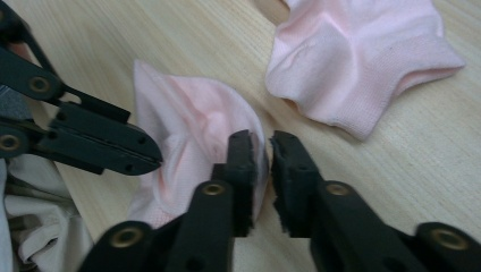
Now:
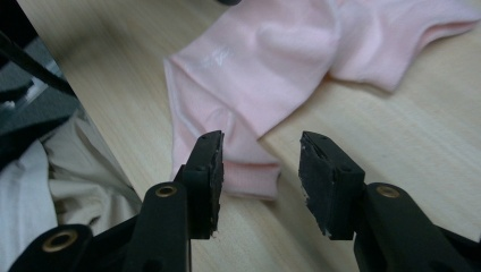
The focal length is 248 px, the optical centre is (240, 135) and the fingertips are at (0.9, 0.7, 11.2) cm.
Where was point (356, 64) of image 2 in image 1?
[328, 105]
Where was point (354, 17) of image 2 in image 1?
[330, 51]
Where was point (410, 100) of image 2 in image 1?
[382, 149]
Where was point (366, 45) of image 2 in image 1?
[340, 85]
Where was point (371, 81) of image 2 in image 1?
[342, 126]
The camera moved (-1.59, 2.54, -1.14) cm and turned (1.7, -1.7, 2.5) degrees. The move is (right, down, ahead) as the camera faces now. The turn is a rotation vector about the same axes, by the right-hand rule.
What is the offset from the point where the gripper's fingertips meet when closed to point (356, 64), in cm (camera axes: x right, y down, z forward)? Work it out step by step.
Same point in image 1: (328, 105)
Lens distortion: small
Without the rotation = (328, 105) rotated by (-1.7, 1.7, -2.5) degrees = (335, 108)
Disparity in y = 108 − 64 = 44 px
Pixels from centre = 108 − 135 = -27 px
Depth = (focal length × move down − pixels from centre × move ahead) ÷ disparity = (248 × 2.54 − (-27) × (-1.14)) ÷ 44 = (629.92 − 30.78) ÷ 44 = 599.14 ÷ 44 = 13.6 cm
Right of the camera ≈ 6.5 cm
Down from the camera ≈ -4.0 cm
From the fingertips = (right, down, depth) − fingertips = (6.5, -4.0, 13.6) − (0.9, 0.7, 11.2) = (5.6, -4.7, 2.4) cm
Between the fingers? no
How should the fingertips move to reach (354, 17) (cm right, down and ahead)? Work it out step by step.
Same point in image 1: (330, 51)
Lens distortion: small
Without the rotation = (330, 51) rotated by (-1.7, 1.7, -2.5) degrees = (334, 54)
Disparity in y = 54 − 17 = 37 px
Pixels from centre = 54 − 135 = -81 px
Depth = (focal length × move down − pixels from centre × move ahead) ÷ disparity = (248 × 2.54 − (-81) × (-1.14)) ÷ 37 = (629.92 − 92.34) ÷ 37 = 537.58 ÷ 37 = 14.5 cm
Right of the camera ≈ 6.8 cm
Down from the camera ≈ -7.0 cm
From the fingertips = (right, down, depth) − fingertips = (6.8, -7.0, 14.5) − (0.9, 0.7, 11.2) = (5.9, -7.7, 3.3) cm
Between the fingers? no
